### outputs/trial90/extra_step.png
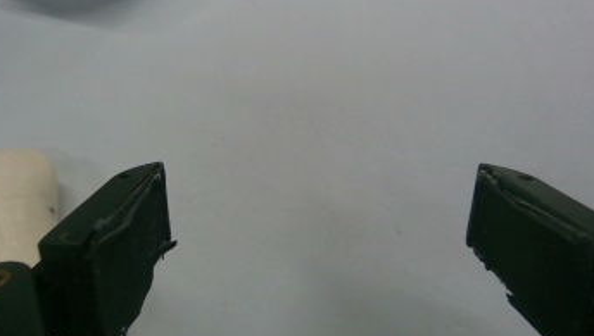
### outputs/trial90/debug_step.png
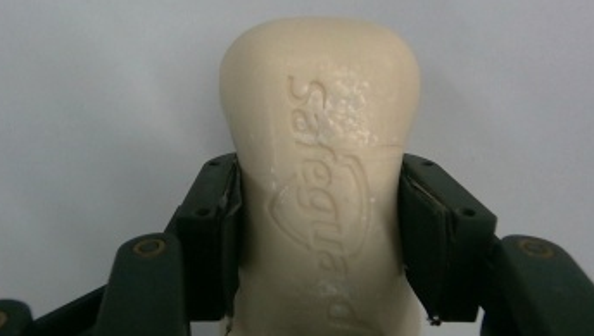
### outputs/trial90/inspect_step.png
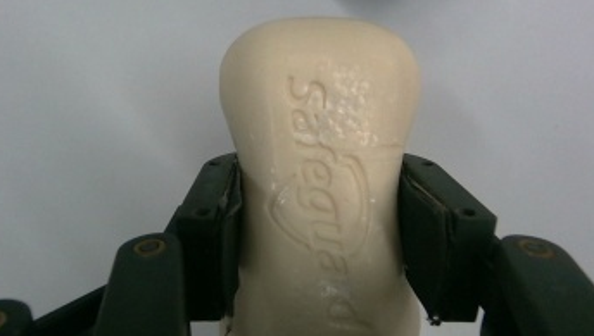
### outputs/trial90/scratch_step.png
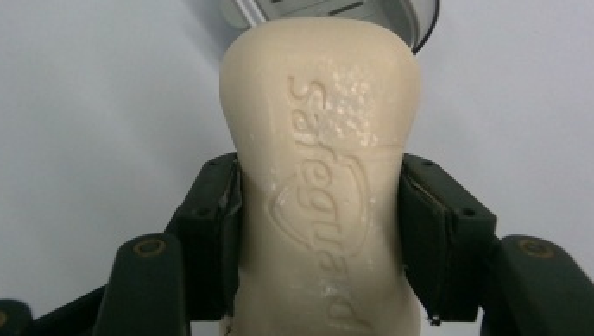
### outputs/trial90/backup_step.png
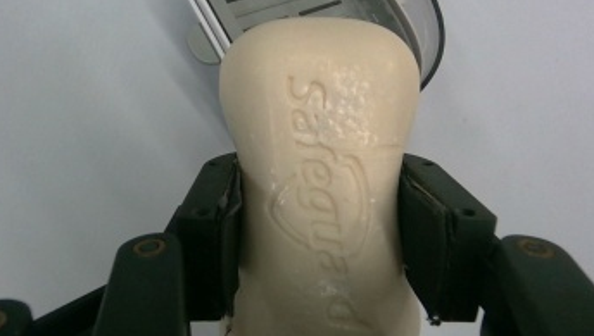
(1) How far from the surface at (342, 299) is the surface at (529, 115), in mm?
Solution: 194
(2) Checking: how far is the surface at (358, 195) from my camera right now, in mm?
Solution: 80
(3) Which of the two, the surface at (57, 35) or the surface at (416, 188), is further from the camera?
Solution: surface at (57, 35)
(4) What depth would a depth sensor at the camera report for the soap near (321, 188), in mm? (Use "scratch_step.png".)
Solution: 80
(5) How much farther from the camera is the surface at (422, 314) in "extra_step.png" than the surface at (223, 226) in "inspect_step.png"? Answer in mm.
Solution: 69
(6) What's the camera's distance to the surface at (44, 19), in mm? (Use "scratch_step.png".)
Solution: 209
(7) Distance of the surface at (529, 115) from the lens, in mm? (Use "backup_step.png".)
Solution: 218
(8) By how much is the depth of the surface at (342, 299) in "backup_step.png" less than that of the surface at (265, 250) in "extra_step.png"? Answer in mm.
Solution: 73
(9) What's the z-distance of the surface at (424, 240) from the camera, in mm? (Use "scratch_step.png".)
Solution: 79
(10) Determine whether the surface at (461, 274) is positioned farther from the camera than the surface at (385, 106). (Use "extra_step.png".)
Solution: No.
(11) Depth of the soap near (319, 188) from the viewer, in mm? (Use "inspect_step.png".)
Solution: 79
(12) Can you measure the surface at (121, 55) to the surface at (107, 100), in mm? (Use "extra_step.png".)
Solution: 34
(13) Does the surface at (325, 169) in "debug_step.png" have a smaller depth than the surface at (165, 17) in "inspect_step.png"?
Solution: Yes.
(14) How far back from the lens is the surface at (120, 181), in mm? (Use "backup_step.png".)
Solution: 185
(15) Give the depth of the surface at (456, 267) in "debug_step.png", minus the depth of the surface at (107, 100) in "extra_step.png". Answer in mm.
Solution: -119
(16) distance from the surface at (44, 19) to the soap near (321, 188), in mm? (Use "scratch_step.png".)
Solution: 219
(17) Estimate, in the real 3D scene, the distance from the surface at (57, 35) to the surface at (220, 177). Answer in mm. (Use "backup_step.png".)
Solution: 165
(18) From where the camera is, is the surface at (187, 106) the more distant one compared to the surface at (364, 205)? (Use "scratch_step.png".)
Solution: Yes.
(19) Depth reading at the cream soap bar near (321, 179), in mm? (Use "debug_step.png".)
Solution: 77
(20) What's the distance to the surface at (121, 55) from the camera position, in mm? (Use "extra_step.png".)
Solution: 209
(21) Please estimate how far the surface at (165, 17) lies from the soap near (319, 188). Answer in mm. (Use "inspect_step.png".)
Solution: 149
